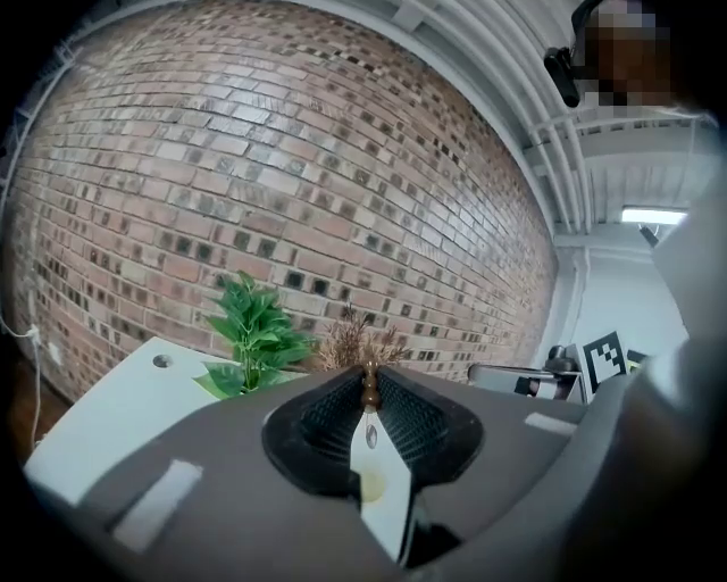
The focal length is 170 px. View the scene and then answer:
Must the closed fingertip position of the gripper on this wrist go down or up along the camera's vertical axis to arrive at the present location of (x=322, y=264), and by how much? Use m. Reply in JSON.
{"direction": "up", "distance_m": 0.119}

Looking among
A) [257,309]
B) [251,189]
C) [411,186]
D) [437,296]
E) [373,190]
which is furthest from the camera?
[437,296]

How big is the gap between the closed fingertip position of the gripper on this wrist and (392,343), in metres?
0.55

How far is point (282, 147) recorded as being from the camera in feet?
1.21

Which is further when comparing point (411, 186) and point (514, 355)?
point (514, 355)

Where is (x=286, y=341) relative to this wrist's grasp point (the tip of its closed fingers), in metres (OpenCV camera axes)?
(-0.144, 0.040, 0.163)

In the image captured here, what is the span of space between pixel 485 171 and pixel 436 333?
0.92 meters

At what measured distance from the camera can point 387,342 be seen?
61.7cm

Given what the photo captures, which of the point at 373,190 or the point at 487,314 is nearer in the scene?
the point at 373,190

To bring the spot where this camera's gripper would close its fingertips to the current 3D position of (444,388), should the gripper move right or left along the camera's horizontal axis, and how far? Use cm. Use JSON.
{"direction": "right", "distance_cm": 2.9}

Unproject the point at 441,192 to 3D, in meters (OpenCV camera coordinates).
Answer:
(0.307, -0.386, 0.614)

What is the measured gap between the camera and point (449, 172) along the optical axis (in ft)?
2.03

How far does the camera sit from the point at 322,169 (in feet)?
1.40

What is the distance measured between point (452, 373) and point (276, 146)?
49.12 inches

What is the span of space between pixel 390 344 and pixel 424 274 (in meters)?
0.30

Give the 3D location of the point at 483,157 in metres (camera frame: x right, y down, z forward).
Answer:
(0.659, -0.731, 0.712)

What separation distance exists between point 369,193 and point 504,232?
939 mm

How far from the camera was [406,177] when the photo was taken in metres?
0.54

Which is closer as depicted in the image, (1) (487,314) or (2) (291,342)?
(2) (291,342)

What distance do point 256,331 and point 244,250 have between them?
245mm

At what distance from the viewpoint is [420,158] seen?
0.55 meters

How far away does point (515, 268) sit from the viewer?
1.00 meters

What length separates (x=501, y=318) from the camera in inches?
39.90

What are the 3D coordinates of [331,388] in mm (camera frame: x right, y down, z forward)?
(-17, 48, 74)

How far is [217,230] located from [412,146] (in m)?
0.70

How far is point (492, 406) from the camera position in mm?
50

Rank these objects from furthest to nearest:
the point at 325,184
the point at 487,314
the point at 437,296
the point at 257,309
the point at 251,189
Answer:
1. the point at 487,314
2. the point at 437,296
3. the point at 325,184
4. the point at 251,189
5. the point at 257,309
